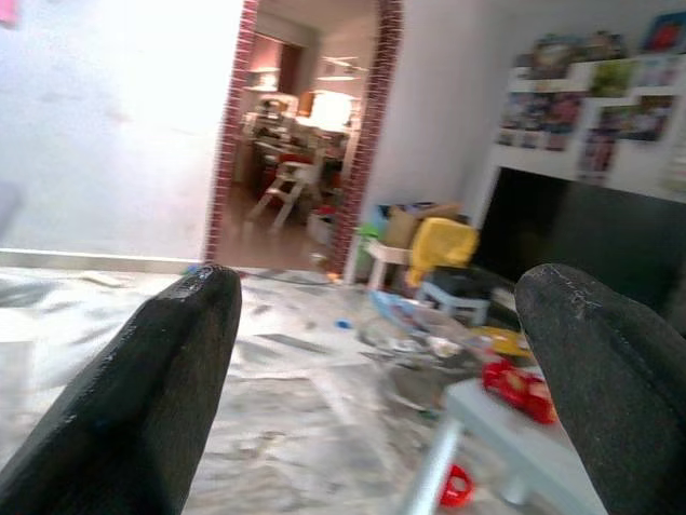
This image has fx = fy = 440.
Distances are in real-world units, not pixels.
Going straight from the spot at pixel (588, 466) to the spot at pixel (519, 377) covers 37 inches.
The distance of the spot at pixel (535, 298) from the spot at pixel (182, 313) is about 3 inches.
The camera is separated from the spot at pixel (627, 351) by 3 inches.
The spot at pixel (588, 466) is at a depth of 3 inches.
